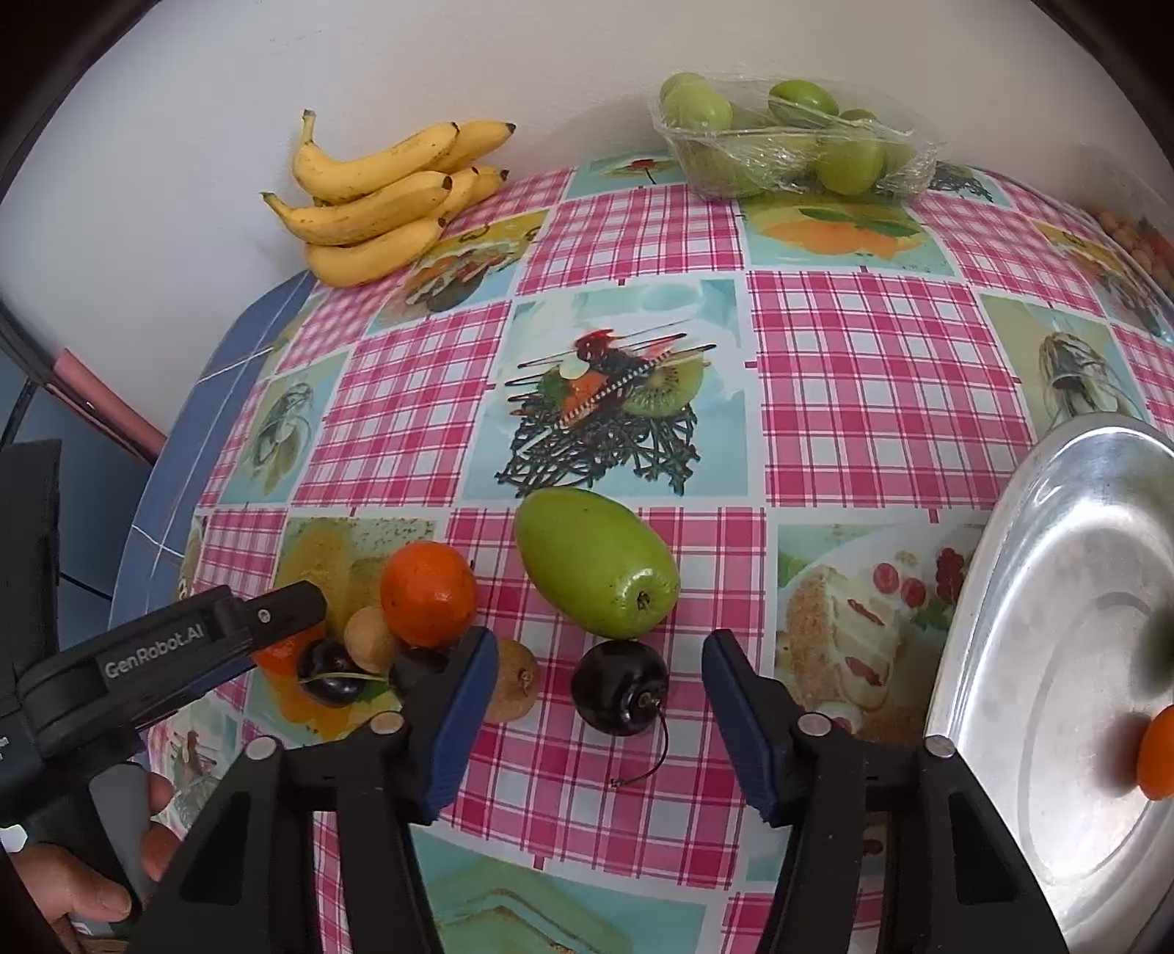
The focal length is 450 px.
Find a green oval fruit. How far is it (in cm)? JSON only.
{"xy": [593, 558], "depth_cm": 11.9}
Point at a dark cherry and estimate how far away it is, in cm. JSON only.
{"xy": [621, 680], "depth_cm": 11.5}
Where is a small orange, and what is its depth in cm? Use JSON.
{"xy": [425, 584], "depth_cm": 13.7}
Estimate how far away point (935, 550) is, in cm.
11.8
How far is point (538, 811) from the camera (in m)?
0.124
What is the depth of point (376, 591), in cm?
17.8
